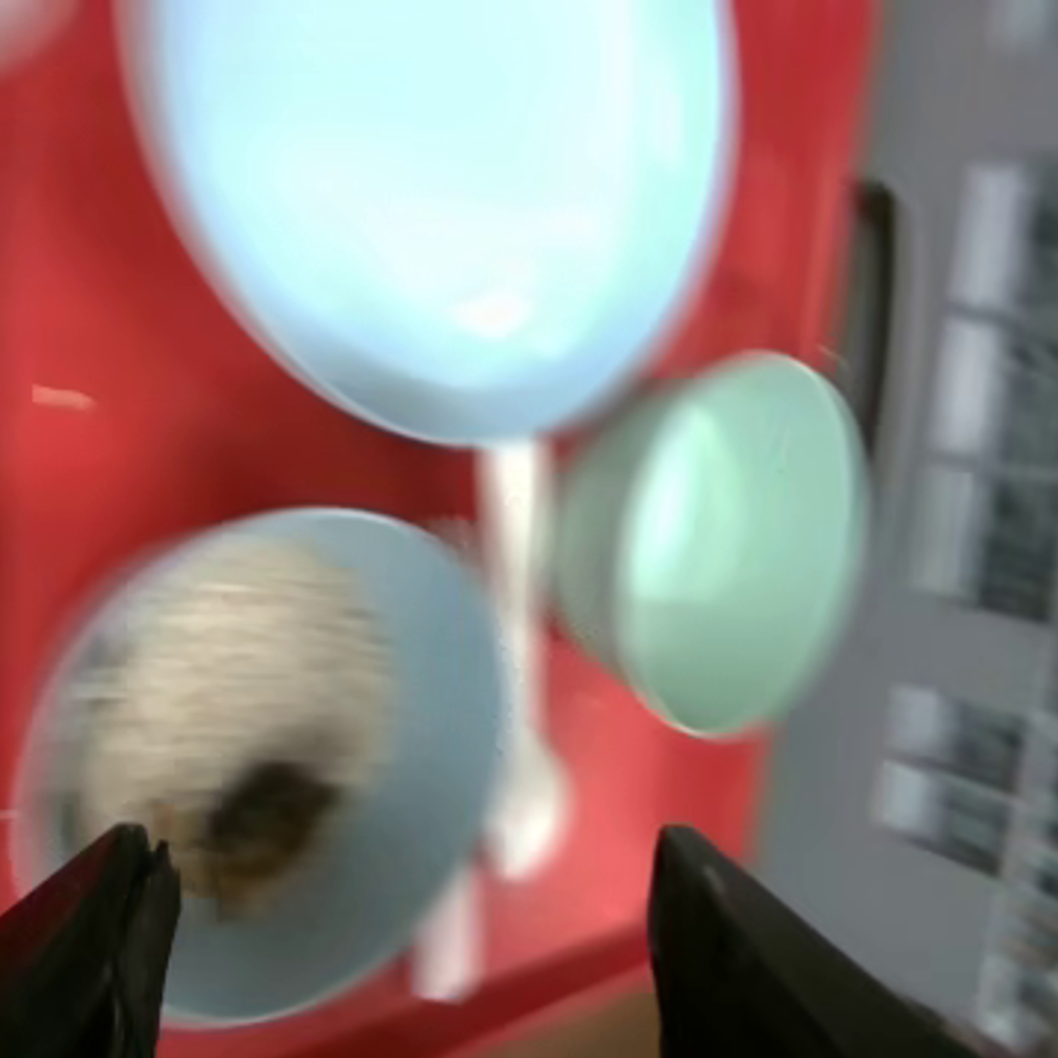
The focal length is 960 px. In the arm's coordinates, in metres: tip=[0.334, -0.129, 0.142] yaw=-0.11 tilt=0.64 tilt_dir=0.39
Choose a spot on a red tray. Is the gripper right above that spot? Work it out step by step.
Red tray: at (119, 429)
Spot straight below the gripper: (53, 588)
Gap right in the image ~ 0.016 m
Gap up in the image ~ 0.036 m
Image right, in the arm's axes = (cos(yaw), sin(yaw)) = (cos(-0.11), sin(-0.11)) = (0.994, -0.110)
Image up, in the arm's axes = (-sin(yaw), cos(yaw)) = (0.110, 0.994)
Move = gap right * image right + gap up * image up = 0.016 * (0.994, -0.110) + 0.036 * (0.110, 0.994) = (0.020, 0.034) m
Target = tip + move = (0.334, -0.129) + (0.020, 0.034) = (0.354, -0.095) m
Length of the move = sqrt(0.020**2 + 0.034**2) = 0.039 m
Lined up (within 0.02 m)? 0.039 >= 0.02, so no
